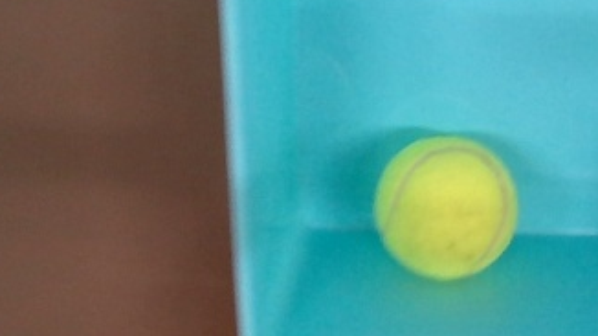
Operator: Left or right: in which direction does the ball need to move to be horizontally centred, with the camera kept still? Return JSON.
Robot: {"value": "left"}
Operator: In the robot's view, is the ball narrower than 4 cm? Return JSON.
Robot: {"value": false}
